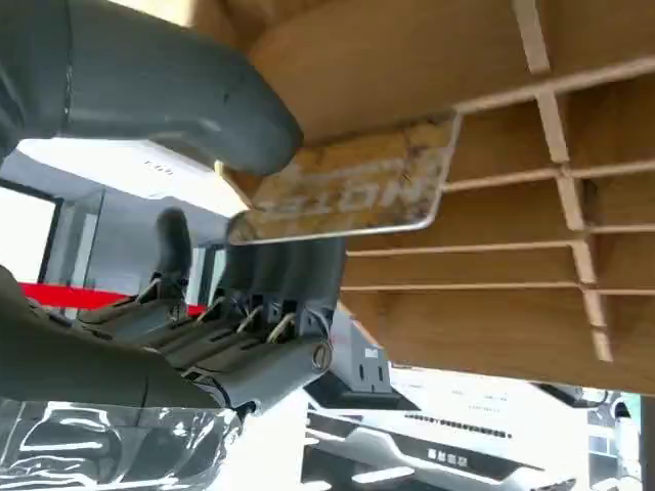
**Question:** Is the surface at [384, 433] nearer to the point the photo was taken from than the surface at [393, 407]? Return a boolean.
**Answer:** False

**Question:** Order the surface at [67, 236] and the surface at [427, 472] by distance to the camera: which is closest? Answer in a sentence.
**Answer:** That's the surface at [67, 236].

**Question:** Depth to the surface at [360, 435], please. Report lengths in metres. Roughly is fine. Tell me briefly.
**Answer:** Approximately 8.5 m.

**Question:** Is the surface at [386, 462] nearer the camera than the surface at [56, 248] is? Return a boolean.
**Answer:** False

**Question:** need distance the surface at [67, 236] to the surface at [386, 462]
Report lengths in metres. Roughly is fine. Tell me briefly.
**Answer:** Around 7.1 m.

